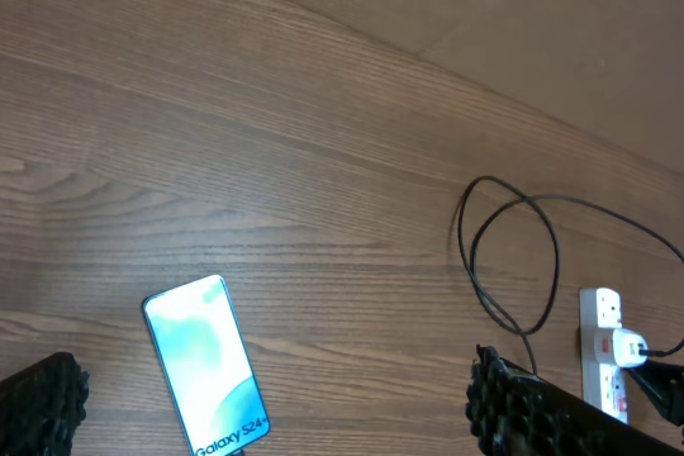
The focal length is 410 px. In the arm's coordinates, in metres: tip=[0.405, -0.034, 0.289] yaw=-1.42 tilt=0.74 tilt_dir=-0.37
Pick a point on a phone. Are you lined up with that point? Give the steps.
Phone: at (191, 318)
Spot straight below the gripper: (139, 316)
Error right in the picture ≈ 0.044 m
Error up in the picture ≈ -0.002 m
Picture right, in the arm's axes = (cos(yaw), sin(yaw)) = (cos(-1.42), sin(-1.42)) = (0.150, -0.989)
Picture up, in the arm's axes = (-sin(yaw), cos(yaw)) = (0.989, 0.150)
Move = error right * picture right + error up * picture up = 0.044 * (0.150, -0.989) + (-0.002) * (0.989, 0.150) = (0.005, -0.044) m
Target = tip + move = (0.405, -0.034) + (0.005, -0.044) = (0.410, -0.078) m
Length of the move = sqrt(0.005^2 + (-0.044)^2) = 0.044 m
Lined up (within 0.02 m)? 0.044 >= 0.02, so no
